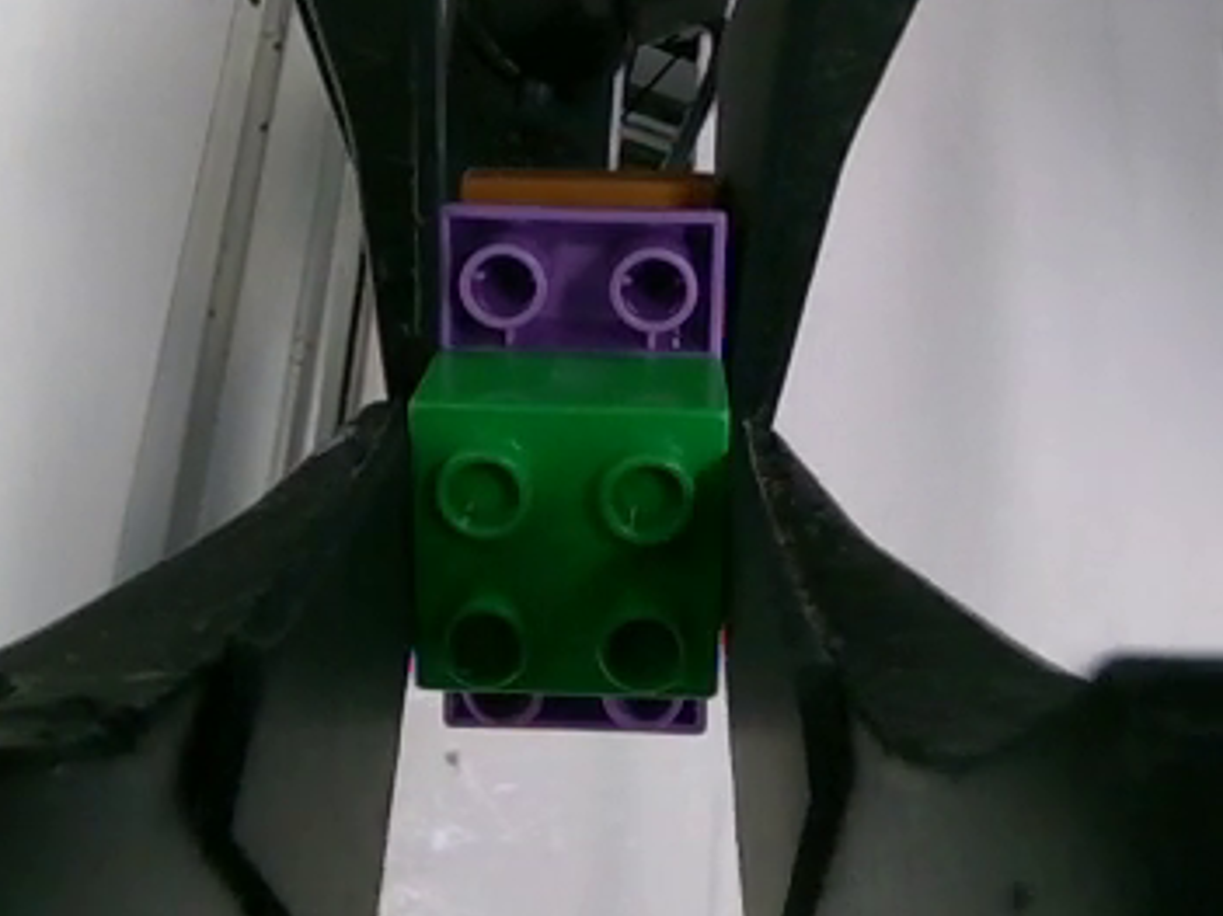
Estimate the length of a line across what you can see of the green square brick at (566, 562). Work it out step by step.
Real span ≈ 3.5 cm
Edge pixels: (563, 691), (571, 357)
Apparent span = √((571 − 563)² + (691 − 357)²) = 334 px
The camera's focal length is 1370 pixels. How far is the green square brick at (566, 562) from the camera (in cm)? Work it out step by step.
Distance = focal length × real span ÷ apparent span = 1370 × 3.5 ÷ 334 = 14.4 cm
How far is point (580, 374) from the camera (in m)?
0.146
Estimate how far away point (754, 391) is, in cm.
16.2
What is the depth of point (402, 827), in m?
0.415
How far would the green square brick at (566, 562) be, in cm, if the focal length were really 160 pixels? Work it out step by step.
Distance = focal length × real span ÷ apparent span = 160 × 3.5 ÷ 334 = 1.7 cm
